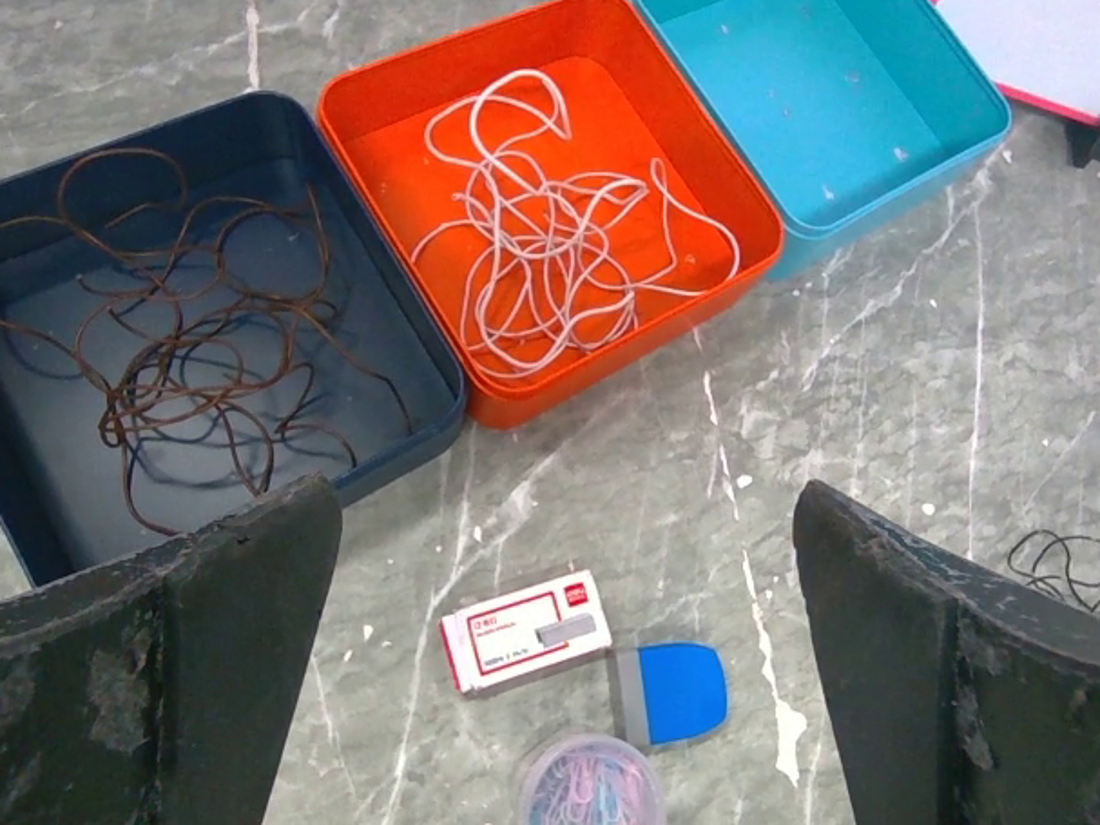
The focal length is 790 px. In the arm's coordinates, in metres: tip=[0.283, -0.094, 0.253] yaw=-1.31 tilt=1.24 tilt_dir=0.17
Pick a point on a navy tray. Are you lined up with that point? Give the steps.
Navy tray: at (19, 399)
Spot straight below the gripper: (461, 595)
Offset right in the image ≈ -0.206 m
Offset up in the image ≈ 0.080 m
Image right, in the arm's axes = (cos(yaw), sin(yaw)) = (cos(-1.31), sin(-1.31)) = (0.258, -0.966)
Image up, in the arm's axes = (-sin(yaw), cos(yaw)) = (0.966, 0.258)
Move = offset right × image right + offset up × image up = -0.206 × (0.258, -0.966) + 0.080 × (0.966, 0.258) = (0.024, 0.220) m
New position = tip + move = (0.283, -0.094) + (0.024, 0.220) = (0.307, 0.126) m
Length of the move = √(0.024² + 0.220²) = 0.221 m
Lined up (within 0.02 m)? 0.221 ≥ 0.02, so no
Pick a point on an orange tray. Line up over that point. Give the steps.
Orange tray: at (578, 37)
Spot straight below the gripper: (461, 595)
Offset right in the image ≈ 0.045 m
Offset up in the image ≈ 0.316 m
Image right, in the arm's axes = (cos(yaw), sin(yaw)) = (cos(-1.31), sin(-1.31)) = (0.258, -0.966)
Image up, in the arm's axes = (-sin(yaw), cos(yaw)) = (0.966, 0.258)
Move = offset right × image right + offset up × image up = 0.045 × (0.258, -0.966) + 0.316 × (0.966, 0.258) = (0.317, 0.038) m
New position = tip + move = (0.283, -0.094) + (0.317, 0.038) = (0.600, -0.056) m
Length of the move = √(0.317² + 0.038²) = 0.319 m
Lined up already (within 0.02 m)? 0.319 ≥ 0.02, so no
